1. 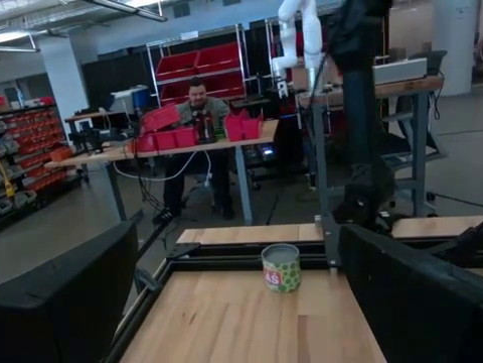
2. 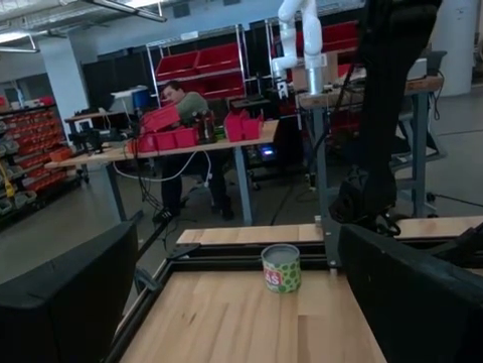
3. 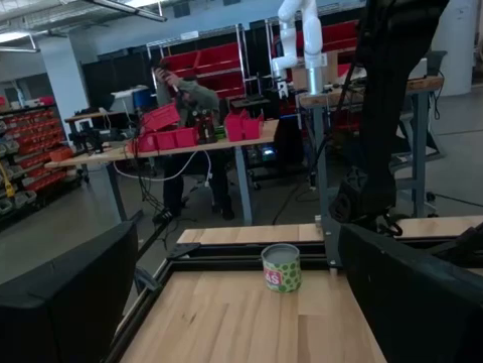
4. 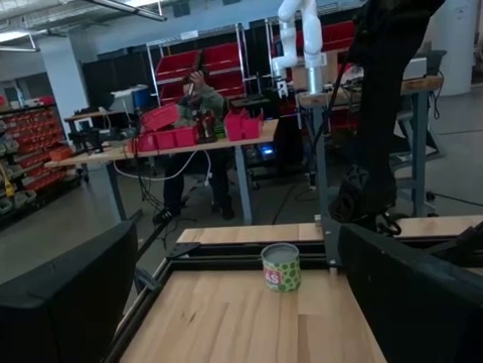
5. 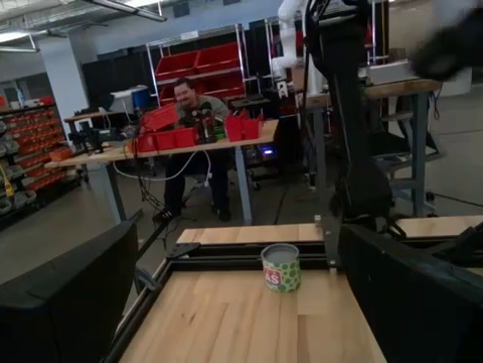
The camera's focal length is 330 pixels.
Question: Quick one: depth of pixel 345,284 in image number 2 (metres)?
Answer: Pixel 345,284 in image number 2 sits about 0.55 m away.

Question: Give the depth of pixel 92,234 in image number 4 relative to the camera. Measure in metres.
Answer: 2.96 m or so.

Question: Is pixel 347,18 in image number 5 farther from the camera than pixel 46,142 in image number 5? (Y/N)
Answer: N

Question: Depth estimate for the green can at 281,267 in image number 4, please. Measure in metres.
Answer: Estimated at 0.54 m.

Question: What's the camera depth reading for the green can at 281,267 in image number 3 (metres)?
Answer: Depth: 0.54 m.

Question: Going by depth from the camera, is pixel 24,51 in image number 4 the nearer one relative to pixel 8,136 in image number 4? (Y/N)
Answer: N

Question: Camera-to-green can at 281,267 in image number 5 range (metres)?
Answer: Roughly 0.54 m.

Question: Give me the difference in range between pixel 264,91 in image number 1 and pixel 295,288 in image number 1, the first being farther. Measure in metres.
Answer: Something like 3.08 m.

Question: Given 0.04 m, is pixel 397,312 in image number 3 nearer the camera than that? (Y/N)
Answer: N

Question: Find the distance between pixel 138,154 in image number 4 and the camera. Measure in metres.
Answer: Approximately 2.32 m.

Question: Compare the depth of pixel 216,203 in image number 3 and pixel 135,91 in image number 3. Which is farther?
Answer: Pixel 135,91 in image number 3, it's more distant.

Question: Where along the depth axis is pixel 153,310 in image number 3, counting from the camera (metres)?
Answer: I'd say 0.54 m.

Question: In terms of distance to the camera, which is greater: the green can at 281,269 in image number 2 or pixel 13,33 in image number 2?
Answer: Probably pixel 13,33 in image number 2.

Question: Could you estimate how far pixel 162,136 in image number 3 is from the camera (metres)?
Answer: I'd say 2.25 m.

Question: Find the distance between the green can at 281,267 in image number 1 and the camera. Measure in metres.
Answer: The camera is 0.54 m from the green can at 281,267 in image number 1.

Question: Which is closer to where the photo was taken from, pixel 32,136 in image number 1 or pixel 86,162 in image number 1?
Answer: Going with pixel 86,162 in image number 1.

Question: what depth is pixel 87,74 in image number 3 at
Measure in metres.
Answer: Somewhere near 4.87 m.

